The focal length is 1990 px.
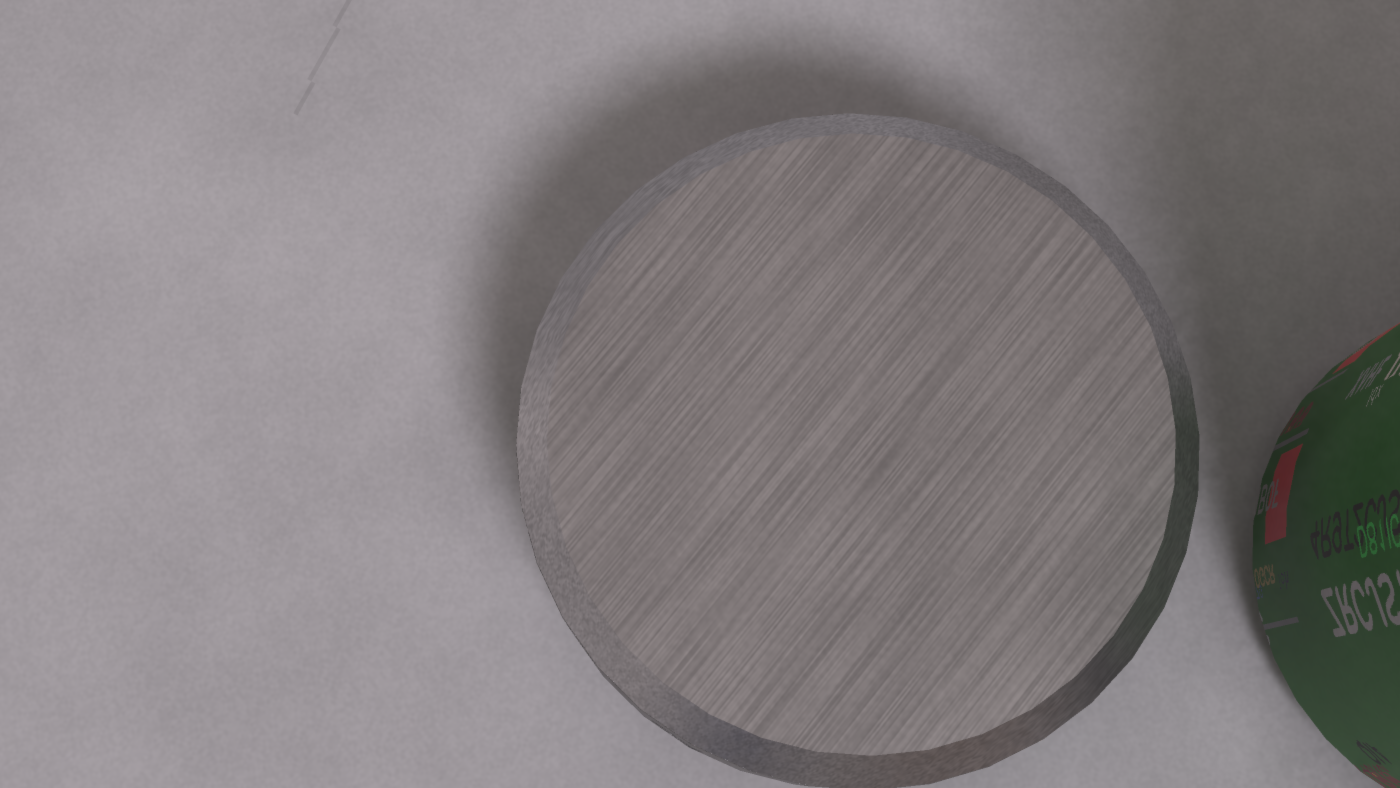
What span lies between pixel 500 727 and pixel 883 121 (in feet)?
0.32

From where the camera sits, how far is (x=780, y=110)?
28.7 cm

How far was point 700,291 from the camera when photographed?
0.25 metres

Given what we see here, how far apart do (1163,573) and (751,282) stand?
0.06 metres

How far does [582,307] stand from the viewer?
245 millimetres

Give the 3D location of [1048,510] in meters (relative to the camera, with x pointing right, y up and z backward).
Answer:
(0.042, -0.014, -0.242)

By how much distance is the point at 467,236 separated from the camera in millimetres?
283

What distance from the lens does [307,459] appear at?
27.6 cm

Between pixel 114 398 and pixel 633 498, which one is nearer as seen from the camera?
pixel 633 498

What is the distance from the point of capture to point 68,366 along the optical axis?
0.28m

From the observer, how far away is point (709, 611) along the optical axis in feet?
0.78

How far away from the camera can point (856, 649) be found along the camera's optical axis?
238 millimetres

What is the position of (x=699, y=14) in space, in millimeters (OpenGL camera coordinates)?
(0, 55, -289)

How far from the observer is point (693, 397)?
0.24m

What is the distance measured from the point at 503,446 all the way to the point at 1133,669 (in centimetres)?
9.2

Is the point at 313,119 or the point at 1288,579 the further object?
the point at 313,119

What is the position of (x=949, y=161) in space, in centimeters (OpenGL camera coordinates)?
(3.1, 2.9, -24.9)

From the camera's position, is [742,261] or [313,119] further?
[313,119]

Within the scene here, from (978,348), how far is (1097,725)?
0.199 ft

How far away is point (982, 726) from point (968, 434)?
3.5cm

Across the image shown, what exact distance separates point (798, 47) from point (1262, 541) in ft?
0.31
